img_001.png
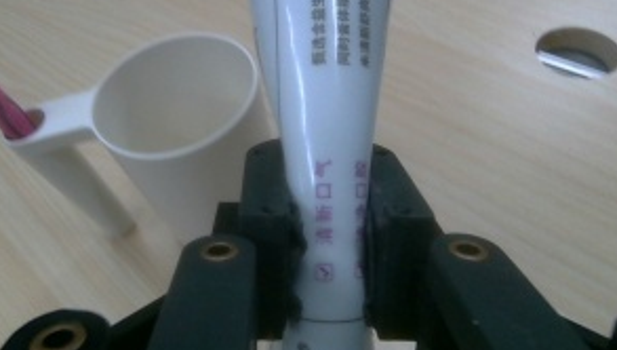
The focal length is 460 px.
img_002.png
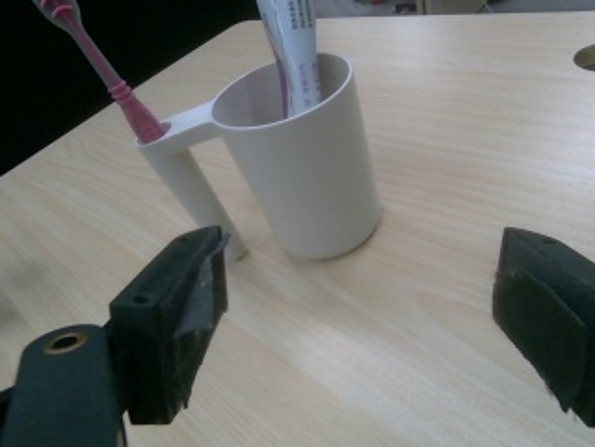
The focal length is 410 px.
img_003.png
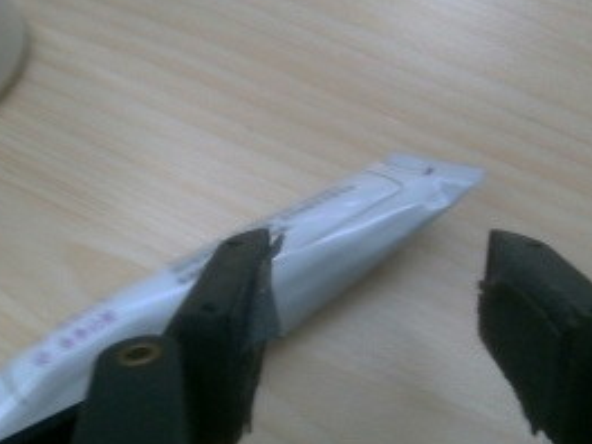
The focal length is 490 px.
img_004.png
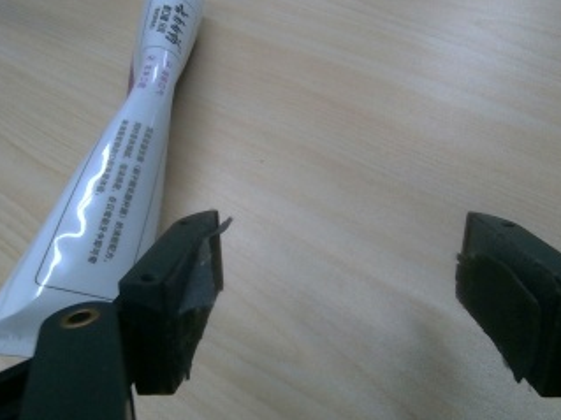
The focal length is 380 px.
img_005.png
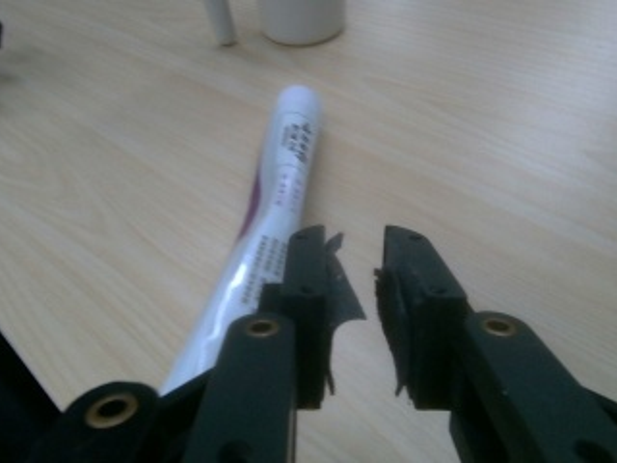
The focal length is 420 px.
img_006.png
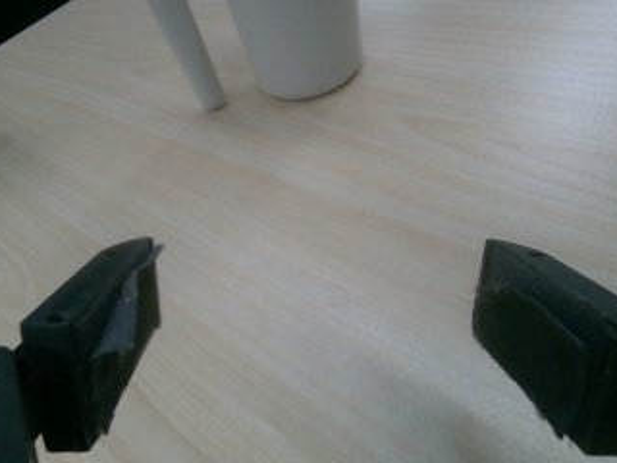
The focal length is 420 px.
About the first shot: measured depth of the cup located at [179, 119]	9 inches
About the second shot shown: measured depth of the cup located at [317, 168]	8 inches
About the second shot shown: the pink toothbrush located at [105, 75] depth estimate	7 inches
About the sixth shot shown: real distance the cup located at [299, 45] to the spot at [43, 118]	9 inches
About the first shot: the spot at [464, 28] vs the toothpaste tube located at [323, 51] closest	the toothpaste tube located at [323, 51]
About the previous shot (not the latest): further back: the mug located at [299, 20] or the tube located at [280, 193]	the mug
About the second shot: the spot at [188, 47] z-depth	27 inches
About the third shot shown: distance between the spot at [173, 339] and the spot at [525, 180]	6 inches
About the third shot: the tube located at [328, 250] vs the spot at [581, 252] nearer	the tube located at [328, 250]
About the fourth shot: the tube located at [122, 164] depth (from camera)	5 inches
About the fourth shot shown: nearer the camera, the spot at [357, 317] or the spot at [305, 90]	the spot at [357, 317]
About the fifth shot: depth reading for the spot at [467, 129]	10 inches
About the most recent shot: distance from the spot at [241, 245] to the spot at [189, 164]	3 inches
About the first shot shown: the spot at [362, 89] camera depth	3 inches
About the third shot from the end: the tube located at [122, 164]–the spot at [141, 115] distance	1 inch
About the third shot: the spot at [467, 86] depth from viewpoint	7 inches
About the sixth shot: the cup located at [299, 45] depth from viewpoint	9 inches
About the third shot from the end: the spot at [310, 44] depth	8 inches
